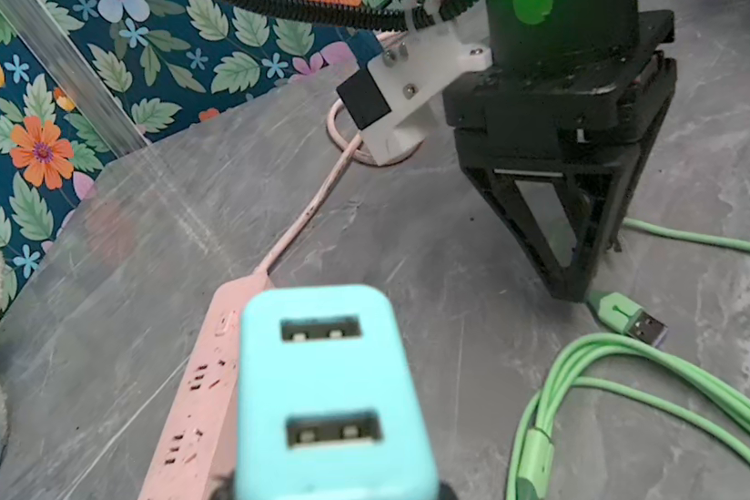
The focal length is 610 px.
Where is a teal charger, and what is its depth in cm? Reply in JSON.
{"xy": [334, 471], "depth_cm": 8.2}
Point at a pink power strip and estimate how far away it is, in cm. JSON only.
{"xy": [195, 452], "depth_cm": 32.3}
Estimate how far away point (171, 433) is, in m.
0.343
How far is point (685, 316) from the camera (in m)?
0.275
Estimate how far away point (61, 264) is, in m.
0.673
